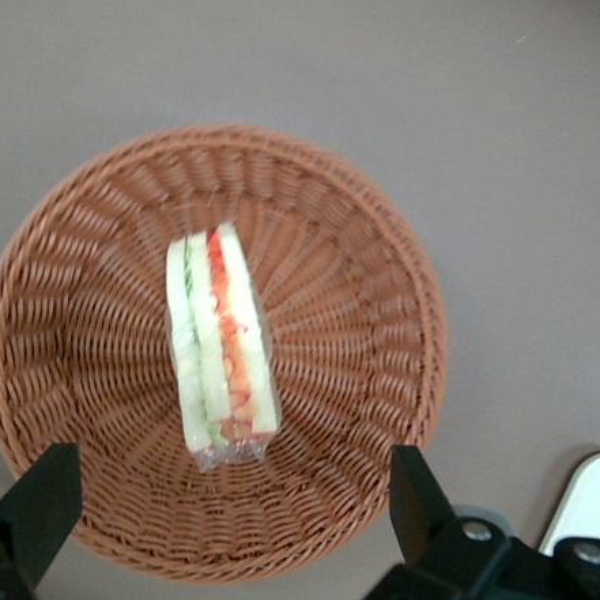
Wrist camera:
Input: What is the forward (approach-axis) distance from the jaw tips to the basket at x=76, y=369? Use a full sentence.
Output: The forward distance from the fingertips along the approach axis to the basket at x=76, y=369 is 20.3 cm.
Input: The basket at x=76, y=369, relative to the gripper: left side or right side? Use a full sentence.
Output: The side of the gripper that the basket at x=76, y=369 is on is the left.
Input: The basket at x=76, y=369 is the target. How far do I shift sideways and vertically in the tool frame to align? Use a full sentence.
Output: The in-plane displacement from the gripper axis to the basket at x=76, y=369 amounts to 12.8 cm left and 4.1 cm down.
